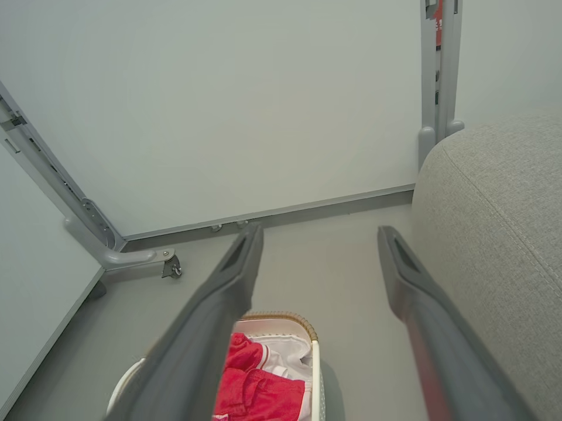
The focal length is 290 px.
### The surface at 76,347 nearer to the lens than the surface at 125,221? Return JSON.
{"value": true}

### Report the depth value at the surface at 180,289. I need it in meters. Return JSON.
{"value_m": 0.873}

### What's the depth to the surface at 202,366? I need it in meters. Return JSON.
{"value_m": 0.064}

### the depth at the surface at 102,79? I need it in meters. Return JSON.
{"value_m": 0.752}

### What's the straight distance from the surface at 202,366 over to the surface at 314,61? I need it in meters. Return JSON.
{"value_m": 0.718}

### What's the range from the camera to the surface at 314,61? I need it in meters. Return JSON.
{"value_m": 0.670}

